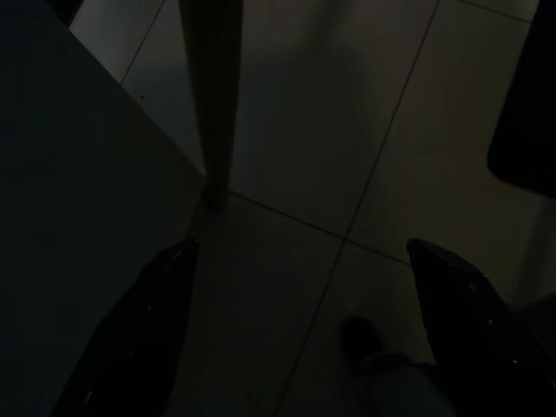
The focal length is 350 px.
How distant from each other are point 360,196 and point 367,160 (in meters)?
0.08

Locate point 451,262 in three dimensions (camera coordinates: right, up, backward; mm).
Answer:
(45, -14, -90)

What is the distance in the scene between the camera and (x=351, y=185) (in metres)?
0.69

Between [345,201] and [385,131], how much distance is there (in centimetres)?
17.1

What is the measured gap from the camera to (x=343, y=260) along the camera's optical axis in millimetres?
664

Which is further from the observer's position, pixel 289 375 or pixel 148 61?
pixel 148 61

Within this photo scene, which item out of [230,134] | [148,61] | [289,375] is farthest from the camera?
[148,61]

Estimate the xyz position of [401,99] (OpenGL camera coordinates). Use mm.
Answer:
(260, 231, -725)

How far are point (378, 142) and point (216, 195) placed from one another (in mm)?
345

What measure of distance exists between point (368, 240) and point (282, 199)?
185 mm

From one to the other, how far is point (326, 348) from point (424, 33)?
696mm

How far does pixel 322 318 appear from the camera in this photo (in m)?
0.65

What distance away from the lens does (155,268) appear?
0.09m

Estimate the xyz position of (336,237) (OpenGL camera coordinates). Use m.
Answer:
(0.113, -0.055, -0.673)

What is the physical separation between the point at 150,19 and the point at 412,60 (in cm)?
60.5

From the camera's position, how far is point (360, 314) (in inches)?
25.32

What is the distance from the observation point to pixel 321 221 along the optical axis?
68.1 centimetres

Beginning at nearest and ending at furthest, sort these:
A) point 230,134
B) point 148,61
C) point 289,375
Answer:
1. point 230,134
2. point 289,375
3. point 148,61

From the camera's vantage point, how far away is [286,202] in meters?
0.69

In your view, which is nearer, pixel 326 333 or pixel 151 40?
pixel 326 333

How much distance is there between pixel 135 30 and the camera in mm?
806

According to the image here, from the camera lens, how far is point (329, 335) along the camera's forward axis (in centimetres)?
63.7

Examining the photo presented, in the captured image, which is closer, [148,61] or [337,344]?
[337,344]
